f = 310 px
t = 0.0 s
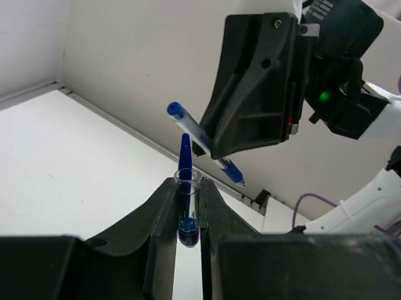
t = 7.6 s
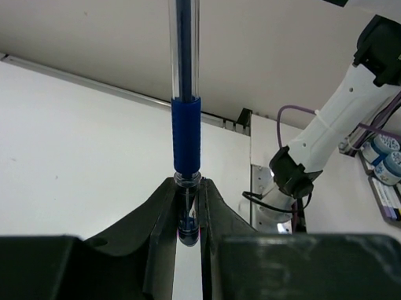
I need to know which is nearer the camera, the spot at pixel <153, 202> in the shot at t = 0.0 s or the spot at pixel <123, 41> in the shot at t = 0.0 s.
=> The spot at pixel <153, 202> in the shot at t = 0.0 s sits closer.
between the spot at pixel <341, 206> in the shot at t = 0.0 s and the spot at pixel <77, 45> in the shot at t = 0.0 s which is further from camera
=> the spot at pixel <77, 45> in the shot at t = 0.0 s
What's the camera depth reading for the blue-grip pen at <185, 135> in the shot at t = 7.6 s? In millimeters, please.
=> Roughly 111 mm from the viewpoint.
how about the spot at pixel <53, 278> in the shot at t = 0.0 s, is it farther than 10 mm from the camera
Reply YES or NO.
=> YES.
